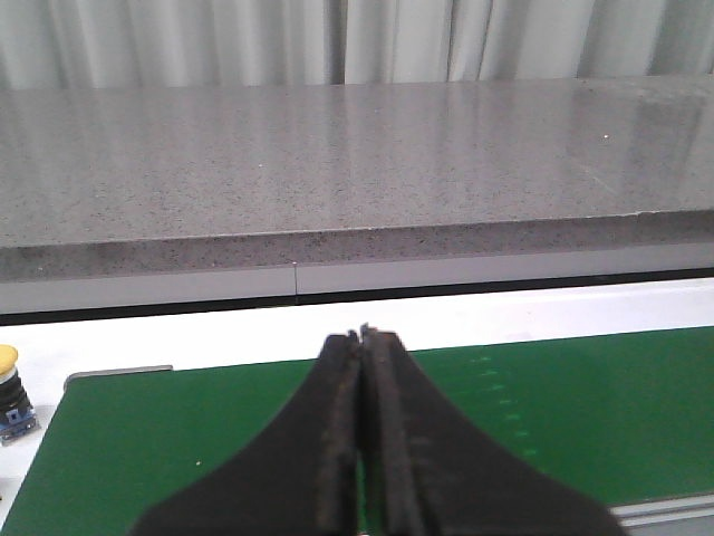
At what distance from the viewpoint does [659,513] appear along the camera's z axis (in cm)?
33.1

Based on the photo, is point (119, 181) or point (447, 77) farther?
point (447, 77)

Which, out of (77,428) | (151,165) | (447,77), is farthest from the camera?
(447,77)

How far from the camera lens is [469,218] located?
59.0 centimetres

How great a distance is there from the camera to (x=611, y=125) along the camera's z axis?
2.873ft

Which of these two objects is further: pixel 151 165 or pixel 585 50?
pixel 585 50

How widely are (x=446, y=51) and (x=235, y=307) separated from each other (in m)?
0.742

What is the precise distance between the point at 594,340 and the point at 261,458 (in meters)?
0.438

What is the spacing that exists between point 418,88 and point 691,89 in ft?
1.728

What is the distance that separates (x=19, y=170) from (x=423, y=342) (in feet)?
1.815

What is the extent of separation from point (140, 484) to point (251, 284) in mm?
283

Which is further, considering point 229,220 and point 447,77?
point 447,77

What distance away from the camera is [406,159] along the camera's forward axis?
0.745m

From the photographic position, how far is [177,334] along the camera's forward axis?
22.37 inches

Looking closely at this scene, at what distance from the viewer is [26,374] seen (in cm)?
51.6

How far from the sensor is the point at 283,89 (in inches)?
41.91

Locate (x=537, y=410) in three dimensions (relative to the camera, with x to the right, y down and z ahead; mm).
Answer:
(126, 117, 387)

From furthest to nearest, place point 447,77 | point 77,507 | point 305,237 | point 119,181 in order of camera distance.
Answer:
1. point 447,77
2. point 119,181
3. point 305,237
4. point 77,507

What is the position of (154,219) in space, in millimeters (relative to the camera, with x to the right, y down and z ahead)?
(-217, -25, 584)

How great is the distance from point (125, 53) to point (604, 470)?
3.448ft

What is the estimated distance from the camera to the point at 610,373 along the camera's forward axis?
417 millimetres

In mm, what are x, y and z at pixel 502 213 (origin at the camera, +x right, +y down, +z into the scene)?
(158, -32, 600)

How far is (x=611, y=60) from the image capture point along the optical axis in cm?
117.0
